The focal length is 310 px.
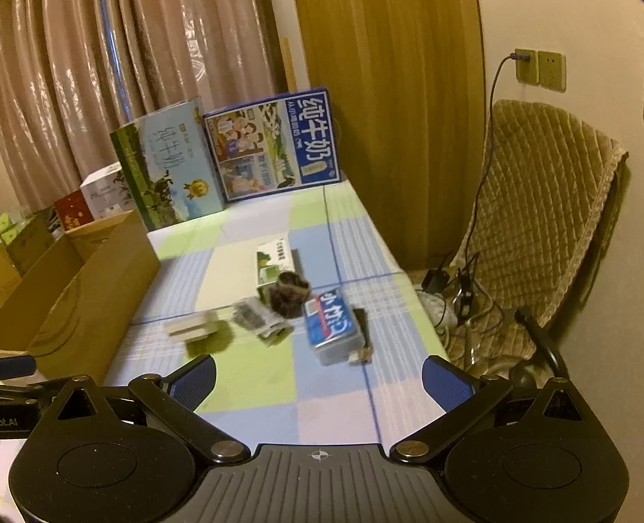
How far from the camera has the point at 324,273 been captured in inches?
18.55

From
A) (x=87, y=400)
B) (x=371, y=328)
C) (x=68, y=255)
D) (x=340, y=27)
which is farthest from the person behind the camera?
(x=340, y=27)

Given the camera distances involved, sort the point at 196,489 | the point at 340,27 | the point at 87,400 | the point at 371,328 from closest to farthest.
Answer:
the point at 196,489
the point at 87,400
the point at 371,328
the point at 340,27

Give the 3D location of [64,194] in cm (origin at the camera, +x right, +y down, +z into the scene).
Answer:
(-152.5, -43.1, 138.5)

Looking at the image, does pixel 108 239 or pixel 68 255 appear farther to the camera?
pixel 68 255

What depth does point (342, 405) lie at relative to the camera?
29.2 centimetres

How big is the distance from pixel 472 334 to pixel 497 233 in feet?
1.232

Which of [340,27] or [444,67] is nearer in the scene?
[340,27]

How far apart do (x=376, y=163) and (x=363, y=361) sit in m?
0.635

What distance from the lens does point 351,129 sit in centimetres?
76.7

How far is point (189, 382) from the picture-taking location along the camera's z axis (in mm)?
97

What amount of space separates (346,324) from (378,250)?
19.8cm

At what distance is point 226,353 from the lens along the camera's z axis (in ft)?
1.215

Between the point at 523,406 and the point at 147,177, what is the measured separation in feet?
2.482

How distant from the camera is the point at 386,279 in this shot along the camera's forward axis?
0.438 meters

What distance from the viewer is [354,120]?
2.473ft

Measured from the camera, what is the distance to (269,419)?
0.288m

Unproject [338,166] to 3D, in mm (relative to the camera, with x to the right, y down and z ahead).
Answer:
(37, -220, 710)

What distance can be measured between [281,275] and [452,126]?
71.5 cm

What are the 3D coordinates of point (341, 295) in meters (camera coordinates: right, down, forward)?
(0.023, 0.040, 0.370)

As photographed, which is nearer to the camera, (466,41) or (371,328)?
(371,328)

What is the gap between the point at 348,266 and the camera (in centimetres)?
47.5

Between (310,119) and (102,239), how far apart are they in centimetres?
50.0
